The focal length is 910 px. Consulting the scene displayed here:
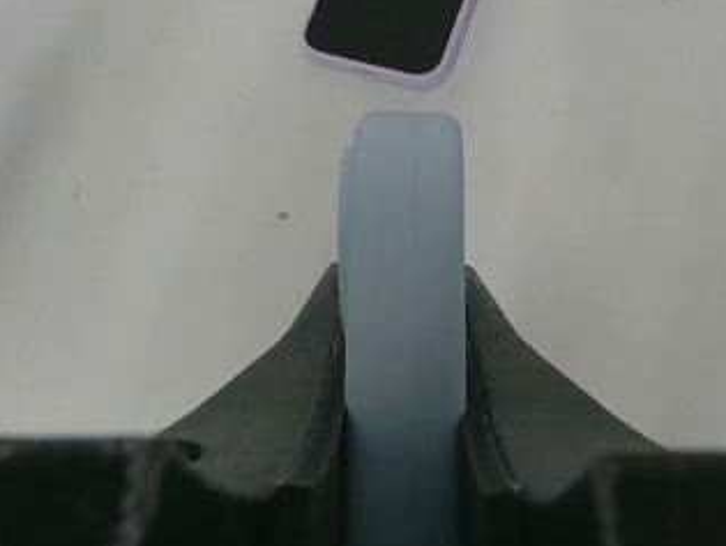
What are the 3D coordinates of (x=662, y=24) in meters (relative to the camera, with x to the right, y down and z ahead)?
(0.139, -0.115, 0.403)

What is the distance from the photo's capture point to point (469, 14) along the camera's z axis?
42.1 centimetres

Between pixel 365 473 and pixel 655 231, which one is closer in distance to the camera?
pixel 365 473

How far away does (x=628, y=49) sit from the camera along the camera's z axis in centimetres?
40.3

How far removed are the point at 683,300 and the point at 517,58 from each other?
0.134 metres

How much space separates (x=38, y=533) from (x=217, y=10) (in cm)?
44.3

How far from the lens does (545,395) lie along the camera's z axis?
0.300ft

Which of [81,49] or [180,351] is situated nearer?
[180,351]

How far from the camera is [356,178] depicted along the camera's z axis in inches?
3.88

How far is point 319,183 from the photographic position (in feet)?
1.367

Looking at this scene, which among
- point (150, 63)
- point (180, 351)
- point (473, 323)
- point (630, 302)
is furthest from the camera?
point (150, 63)

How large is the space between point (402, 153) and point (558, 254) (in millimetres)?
300

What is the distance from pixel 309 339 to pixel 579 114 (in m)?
0.319

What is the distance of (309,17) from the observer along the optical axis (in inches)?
16.93

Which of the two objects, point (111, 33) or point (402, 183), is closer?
point (402, 183)

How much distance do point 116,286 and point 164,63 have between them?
0.114m

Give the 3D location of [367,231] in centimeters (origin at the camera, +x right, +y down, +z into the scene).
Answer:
(0.1, -0.5, 9.6)

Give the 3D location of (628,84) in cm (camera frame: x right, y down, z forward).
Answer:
(12.1, -8.6, 39.9)

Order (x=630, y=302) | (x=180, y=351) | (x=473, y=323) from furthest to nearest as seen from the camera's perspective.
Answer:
(x=180, y=351) → (x=630, y=302) → (x=473, y=323)

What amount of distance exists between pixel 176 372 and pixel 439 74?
17.9 centimetres

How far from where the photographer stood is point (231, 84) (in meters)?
0.438

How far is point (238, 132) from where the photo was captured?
43.0cm

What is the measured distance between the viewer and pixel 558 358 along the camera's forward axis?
0.378m
